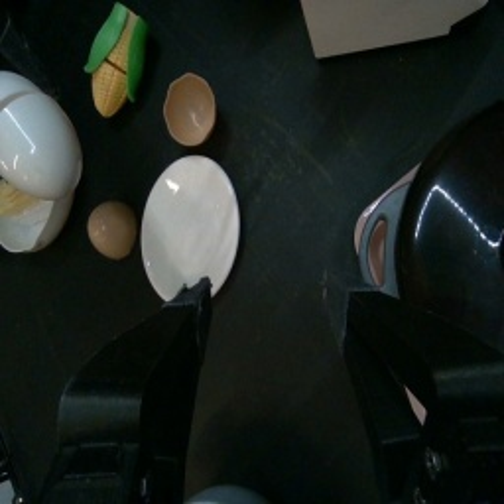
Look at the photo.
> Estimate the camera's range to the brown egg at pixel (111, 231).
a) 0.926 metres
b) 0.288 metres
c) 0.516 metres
b) 0.288 metres
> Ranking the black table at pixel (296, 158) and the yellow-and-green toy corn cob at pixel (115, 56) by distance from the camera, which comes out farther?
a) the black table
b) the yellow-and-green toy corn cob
b) the yellow-and-green toy corn cob
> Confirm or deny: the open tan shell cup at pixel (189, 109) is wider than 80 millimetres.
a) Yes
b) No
b) No
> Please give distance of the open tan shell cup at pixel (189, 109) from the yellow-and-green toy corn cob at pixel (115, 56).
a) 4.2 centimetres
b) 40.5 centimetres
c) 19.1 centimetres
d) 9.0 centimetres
d) 9.0 centimetres
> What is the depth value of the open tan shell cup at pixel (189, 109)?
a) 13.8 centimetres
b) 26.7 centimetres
b) 26.7 centimetres
